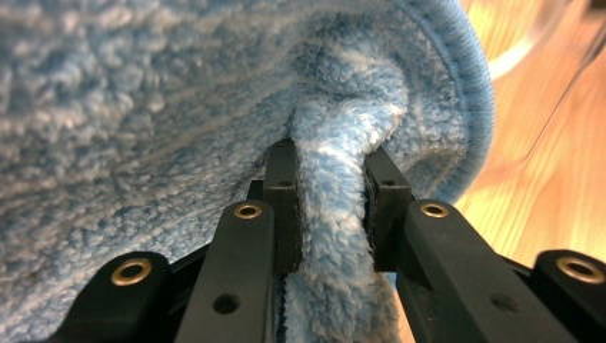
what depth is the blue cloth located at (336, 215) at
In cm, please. 8.2
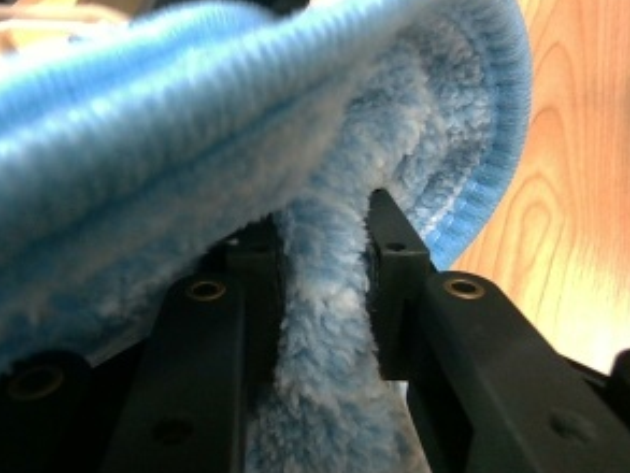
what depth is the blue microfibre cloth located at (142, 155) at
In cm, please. 6.4
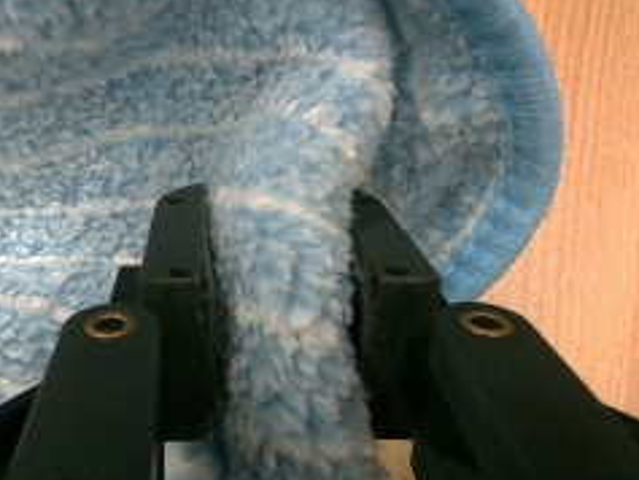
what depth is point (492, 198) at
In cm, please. 11.5
